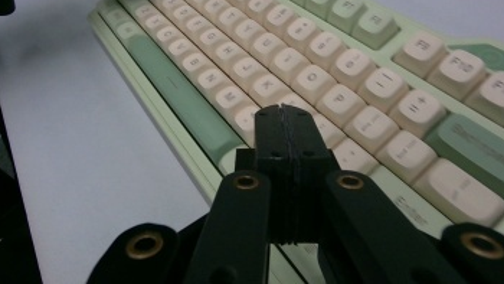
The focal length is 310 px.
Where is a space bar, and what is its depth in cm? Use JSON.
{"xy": [218, 140], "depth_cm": 15.5}
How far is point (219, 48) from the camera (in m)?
0.189
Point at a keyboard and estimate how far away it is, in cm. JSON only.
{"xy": [239, 35], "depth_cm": 19.2}
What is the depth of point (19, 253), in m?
0.274
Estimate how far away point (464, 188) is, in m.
0.115
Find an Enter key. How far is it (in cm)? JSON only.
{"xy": [498, 165], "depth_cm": 11.5}
